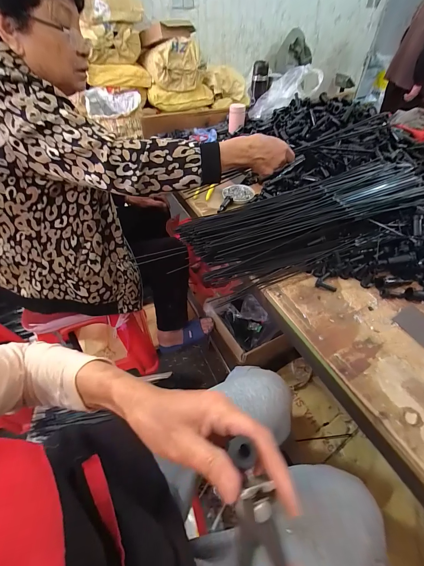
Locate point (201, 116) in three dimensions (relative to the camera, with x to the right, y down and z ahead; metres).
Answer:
(-0.042, -0.698, 1.078)

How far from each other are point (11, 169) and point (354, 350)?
718 mm

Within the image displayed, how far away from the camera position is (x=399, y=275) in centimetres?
49.3

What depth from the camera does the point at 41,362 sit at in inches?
12.58

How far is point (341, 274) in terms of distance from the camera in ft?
1.685

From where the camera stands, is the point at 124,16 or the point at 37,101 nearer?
the point at 37,101

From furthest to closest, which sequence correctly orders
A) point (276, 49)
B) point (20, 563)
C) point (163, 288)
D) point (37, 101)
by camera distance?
point (276, 49), point (163, 288), point (37, 101), point (20, 563)

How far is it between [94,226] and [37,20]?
39.1 centimetres

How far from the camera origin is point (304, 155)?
77.7 cm

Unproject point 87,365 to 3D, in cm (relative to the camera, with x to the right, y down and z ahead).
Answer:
(-14.5, 9.6, 29.8)

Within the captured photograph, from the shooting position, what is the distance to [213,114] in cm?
108.3

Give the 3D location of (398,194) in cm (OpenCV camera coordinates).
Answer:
(40.7, -19.3, 56.1)

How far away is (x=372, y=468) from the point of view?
2.475 feet

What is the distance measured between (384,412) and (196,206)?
605 millimetres

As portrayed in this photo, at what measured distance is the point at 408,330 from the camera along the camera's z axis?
42.6 cm

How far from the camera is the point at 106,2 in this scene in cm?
150.8

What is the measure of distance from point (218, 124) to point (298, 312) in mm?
994

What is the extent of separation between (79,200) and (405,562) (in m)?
1.019

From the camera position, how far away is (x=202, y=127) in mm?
1111

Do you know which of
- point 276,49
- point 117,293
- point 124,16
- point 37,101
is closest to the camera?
point 37,101

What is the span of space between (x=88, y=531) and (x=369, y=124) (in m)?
1.114

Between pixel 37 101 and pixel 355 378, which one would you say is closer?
pixel 355 378

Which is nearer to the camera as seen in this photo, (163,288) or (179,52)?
(163,288)
